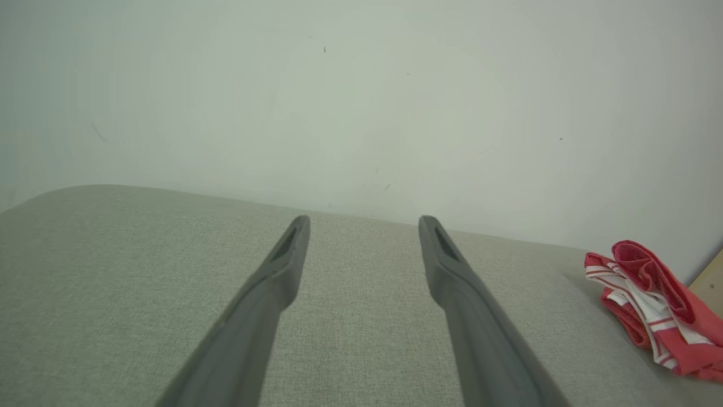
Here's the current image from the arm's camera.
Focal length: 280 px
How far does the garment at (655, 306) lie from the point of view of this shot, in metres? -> 0.305 metres, roughly.
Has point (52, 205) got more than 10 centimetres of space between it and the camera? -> Yes.
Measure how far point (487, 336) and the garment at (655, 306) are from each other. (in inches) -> I'd say 16.4 inches.
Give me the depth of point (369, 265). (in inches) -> It's about 13.0 inches away.
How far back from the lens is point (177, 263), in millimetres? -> Approximately 274 millimetres.
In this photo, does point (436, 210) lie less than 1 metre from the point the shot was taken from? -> Yes.
